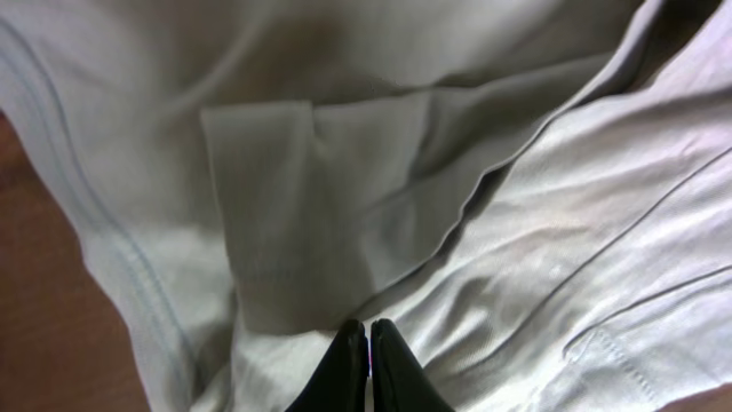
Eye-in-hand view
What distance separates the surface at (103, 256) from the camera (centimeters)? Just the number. 12.1
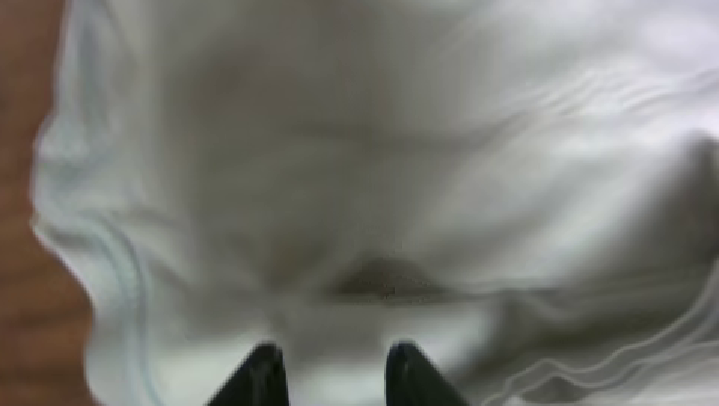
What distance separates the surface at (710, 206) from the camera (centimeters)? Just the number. 14.6
